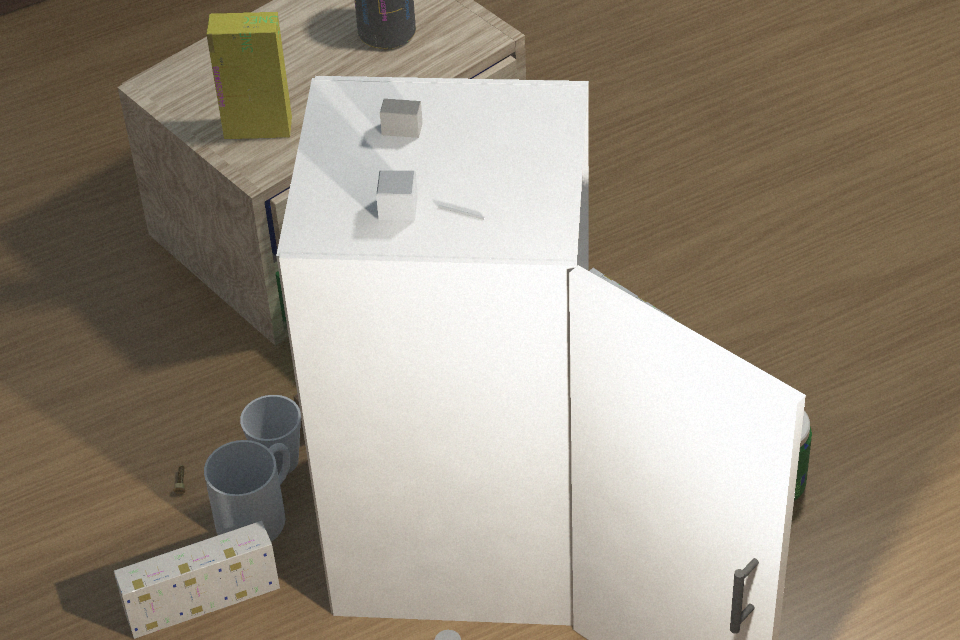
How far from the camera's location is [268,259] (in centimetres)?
283.2

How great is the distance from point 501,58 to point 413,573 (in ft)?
2.563

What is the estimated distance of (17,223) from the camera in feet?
10.289

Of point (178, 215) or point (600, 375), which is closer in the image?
point (600, 375)

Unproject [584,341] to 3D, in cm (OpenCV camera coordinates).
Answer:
(10.9, 2.2, 219.9)

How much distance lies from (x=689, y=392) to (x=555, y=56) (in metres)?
1.326

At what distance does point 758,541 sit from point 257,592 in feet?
2.401

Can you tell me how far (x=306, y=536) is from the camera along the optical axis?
2.715 m

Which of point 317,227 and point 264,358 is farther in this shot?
point 264,358

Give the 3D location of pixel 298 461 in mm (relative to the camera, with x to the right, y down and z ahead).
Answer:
(-240, 187, 2801)

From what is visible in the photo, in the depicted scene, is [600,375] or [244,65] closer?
[600,375]

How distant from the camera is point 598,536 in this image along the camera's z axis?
95.24 inches

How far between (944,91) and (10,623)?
1614 mm

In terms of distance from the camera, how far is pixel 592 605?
2526 millimetres

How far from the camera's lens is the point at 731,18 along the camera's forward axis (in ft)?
11.155

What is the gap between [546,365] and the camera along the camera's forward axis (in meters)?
2.260

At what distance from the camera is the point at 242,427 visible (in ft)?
8.956
